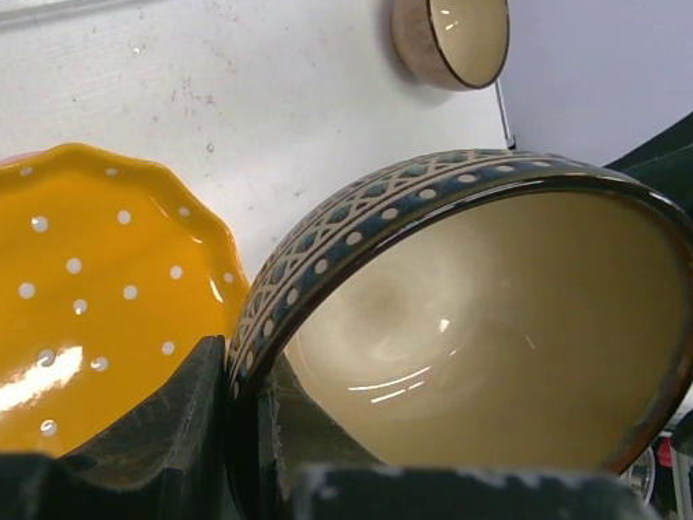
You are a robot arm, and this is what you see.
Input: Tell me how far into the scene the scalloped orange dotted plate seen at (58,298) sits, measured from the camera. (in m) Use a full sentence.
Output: The scalloped orange dotted plate seen at (58,298) lies at roughly 0.290 m from the camera.
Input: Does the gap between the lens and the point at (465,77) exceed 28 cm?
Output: yes
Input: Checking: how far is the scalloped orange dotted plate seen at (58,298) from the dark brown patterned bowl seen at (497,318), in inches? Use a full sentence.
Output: The distance of the scalloped orange dotted plate seen at (58,298) from the dark brown patterned bowl seen at (497,318) is about 8.9 in.
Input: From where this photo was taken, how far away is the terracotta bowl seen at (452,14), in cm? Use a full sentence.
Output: In camera coordinates, the terracotta bowl seen at (452,14) has a depth of 58.8 cm.
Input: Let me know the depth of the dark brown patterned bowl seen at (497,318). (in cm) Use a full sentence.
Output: The estimated depth of the dark brown patterned bowl seen at (497,318) from the camera is 16.8 cm.
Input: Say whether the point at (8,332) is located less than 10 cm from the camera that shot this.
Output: no
